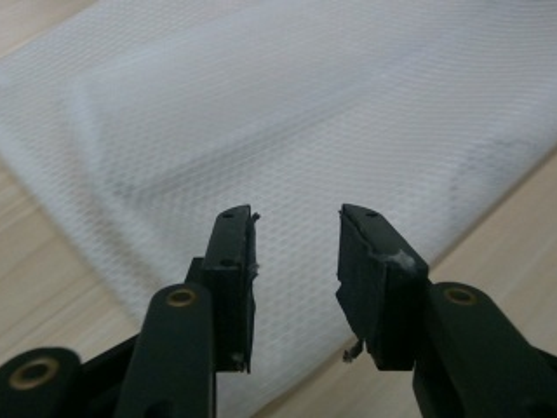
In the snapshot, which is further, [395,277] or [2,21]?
[2,21]

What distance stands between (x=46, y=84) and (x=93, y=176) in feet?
0.212

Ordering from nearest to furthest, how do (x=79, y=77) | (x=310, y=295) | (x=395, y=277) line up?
(x=395, y=277) < (x=310, y=295) < (x=79, y=77)

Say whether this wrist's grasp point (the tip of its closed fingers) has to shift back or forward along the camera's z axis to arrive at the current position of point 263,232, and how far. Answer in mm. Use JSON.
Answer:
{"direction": "forward", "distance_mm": 55}

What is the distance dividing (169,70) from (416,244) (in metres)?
0.153

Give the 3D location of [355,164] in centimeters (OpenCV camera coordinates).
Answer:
(3.8, -2.2, 18.6)

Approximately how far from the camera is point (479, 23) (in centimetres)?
23.1

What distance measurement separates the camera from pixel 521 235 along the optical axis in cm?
17.8

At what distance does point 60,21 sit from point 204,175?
0.132 meters

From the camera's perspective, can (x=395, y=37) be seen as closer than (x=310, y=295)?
No

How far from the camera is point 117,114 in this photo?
7.40 inches

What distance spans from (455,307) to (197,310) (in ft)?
0.151

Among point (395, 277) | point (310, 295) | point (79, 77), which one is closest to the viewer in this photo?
point (395, 277)

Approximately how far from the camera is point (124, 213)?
0.167m

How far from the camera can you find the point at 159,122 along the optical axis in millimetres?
187

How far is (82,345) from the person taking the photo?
0.146 meters

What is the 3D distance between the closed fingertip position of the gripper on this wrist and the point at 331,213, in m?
0.064

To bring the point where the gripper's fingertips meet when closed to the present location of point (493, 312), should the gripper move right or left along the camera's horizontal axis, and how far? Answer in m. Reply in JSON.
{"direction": "right", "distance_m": 0.032}

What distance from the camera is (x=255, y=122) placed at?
19.0cm

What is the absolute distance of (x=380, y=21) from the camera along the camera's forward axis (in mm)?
224

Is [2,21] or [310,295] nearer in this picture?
[310,295]

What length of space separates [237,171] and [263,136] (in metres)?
0.023

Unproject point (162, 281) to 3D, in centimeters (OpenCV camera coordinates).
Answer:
(-4.8, 3.0, 15.6)

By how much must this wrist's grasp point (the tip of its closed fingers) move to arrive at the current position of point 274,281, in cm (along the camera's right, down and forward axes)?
(-0.8, 2.3, 4.7)

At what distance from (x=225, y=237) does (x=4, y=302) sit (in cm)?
12.3

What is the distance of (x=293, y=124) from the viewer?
19.2 centimetres

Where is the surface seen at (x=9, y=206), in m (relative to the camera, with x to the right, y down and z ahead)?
(-0.122, -0.001, 0.167)
